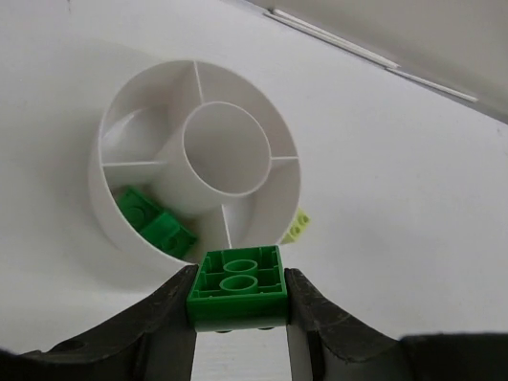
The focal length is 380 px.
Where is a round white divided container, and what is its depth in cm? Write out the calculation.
Pixel: (138, 95)
Edge pixels: (92, 160), (298, 160)
Span in the image = 298 - 92 = 206 px
True span ≈ 15.0 cm
Depth = focal length × true span / span in the image = 380 × 15.0 / 206 = 27.7 cm
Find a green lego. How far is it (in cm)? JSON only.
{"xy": [237, 286], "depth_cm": 13.6}
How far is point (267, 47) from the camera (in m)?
0.421
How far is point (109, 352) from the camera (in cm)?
6.6
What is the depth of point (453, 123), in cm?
59.2
